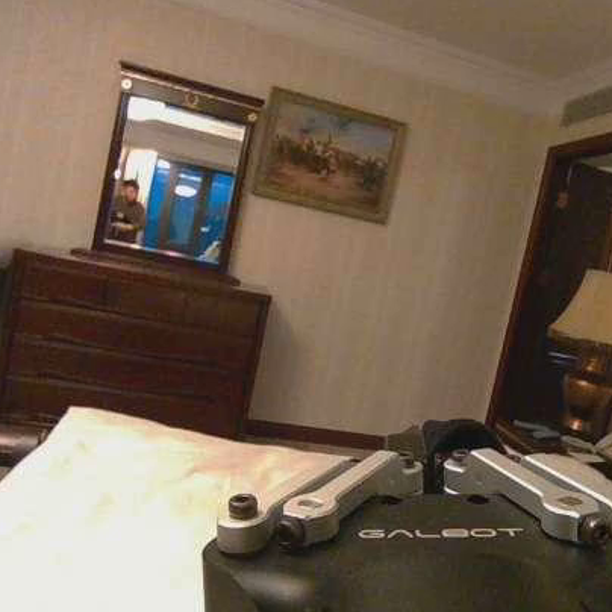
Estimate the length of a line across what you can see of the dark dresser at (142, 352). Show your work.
Actual size ≈ 109.5 cm
Edge pixels: (5, 333), (255, 368)
Size in the image = sqrt((255 - 5)^2 + (368 - 333)^2) = 252 px
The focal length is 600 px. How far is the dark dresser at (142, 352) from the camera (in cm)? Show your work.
Depth = focal length * actual size / size in the image = 600 * 109.5 / 252 = 260.7 cm
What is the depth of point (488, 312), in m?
3.74
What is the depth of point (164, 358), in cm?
279.5
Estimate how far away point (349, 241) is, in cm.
343.6
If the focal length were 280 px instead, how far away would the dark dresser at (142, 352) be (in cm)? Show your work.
Depth = focal length * actual size / size in the image = 280 * 109.5 / 252 = 121.7 cm
